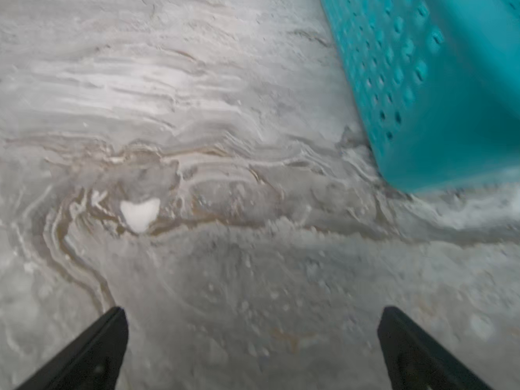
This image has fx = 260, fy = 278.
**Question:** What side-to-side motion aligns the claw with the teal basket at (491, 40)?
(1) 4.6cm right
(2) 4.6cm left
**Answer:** 1

